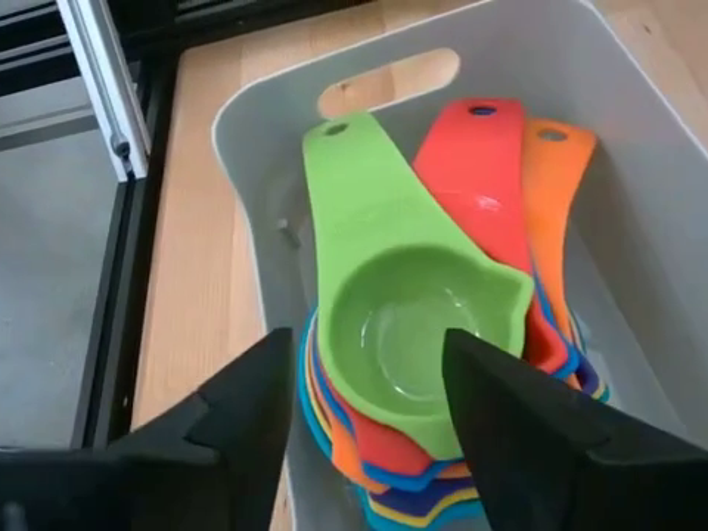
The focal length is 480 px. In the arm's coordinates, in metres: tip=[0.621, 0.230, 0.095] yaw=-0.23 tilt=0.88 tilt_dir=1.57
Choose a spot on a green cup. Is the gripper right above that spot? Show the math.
Green cup: pixel (407, 325)
Spot straight below the gripper: (389, 361)
Gap right in the picture ≈ 0.005 m
Gap up in the picture ≈ 0.008 m
Picture right, in the arm's axes = (cos(yaw), sin(yaw)) = (cos(-0.23), sin(-0.23)) = (0.974, -0.228)
Picture up, in the arm's axes = (-sin(yaw), cos(yaw)) = (0.228, 0.974)
Move = gap right * picture right + gap up * picture up = 0.005 * (0.974, -0.228) + 0.008 * (0.228, 0.974) = (0.007, 0.007) m
Target = tip + move = (0.621, 0.230) + (0.007, 0.007) = (0.628, 0.237) m
Distance to move = sqrt(0.007^2 + 0.007^2) = 0.010 m
Lined up (within 0.02 m)? 0.010 < 0.02, so yes
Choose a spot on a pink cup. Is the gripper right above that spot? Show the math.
Pink cup: pixel (480, 162)
Spot straight below the gripper: (389, 361)
Gap right in the picture ≈ 0.031 m
Gap up in the picture ≈ 0.061 m
Picture right, in the arm's axes = (cos(yaw), sin(yaw)) = (cos(-0.23), sin(-0.23)) = (0.974, -0.228)
Picture up, in the arm's axes = (-sin(yaw), cos(yaw)) = (0.228, 0.974)
Move = gap right * picture right + gap up * picture up = 0.031 * (0.974, -0.228) + 0.061 * (0.228, 0.974) = (0.044, 0.052) m
Target = tip + move = (0.621, 0.230) + (0.044, 0.052) = (0.665, 0.282) m
Distance to move = sqrt(0.044^2 + 0.052^2) = 0.068 m
Lined up (within 0.02 m)? 0.068 >= 0.02, so no
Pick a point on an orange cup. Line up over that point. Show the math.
Orange cup: pixel (561, 192)
Spot straight below the gripper: (389, 361)
Gap right in the picture ≈ 0.053 m
Gap up in the picture ≈ 0.049 m
Picture right, in the arm's axes = (cos(yaw), sin(yaw)) = (cos(-0.23), sin(-0.23)) = (0.974, -0.228)
Picture up, in the arm's axes = (-sin(yaw), cos(yaw)) = (0.228, 0.974)
Move = gap right * picture right + gap up * picture up = 0.053 * (0.974, -0.228) + 0.049 * (0.228, 0.974) = (0.063, 0.036) m
Target = tip + move = (0.621, 0.230) + (0.063, 0.036) = (0.684, 0.266) m
Distance to move = sqrt(0.063^2 + 0.036^2) = 0.073 m
Lined up already (within 0.02 m)? 0.073 >= 0.02, so no
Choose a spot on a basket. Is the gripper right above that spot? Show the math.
Basket: pixel (686, 266)
Spot straight below the gripper: (389, 361)
Gap right in the picture ≈ 0.087 m
Gap up in the picture ≈ 0.030 m
Picture right, in the arm's axes = (cos(yaw), sin(yaw)) = (cos(-0.23), sin(-0.23)) = (0.974, -0.228)
Picture up, in the arm's axes = (-sin(yaw), cos(yaw)) = (0.228, 0.974)
Move = gap right * picture right + gap up * picture up = 0.087 * (0.974, -0.228) + 0.030 * (0.228, 0.974) = (0.092, 0.009) m
Target = tip + move = (0.621, 0.230) + (0.092, 0.009) = (0.713, 0.239) m
Distance to move = sqrt(0.092^2 + 0.009^2) = 0.092 m
Lined up (within 0.02 m)? 0.092 >= 0.02, so no
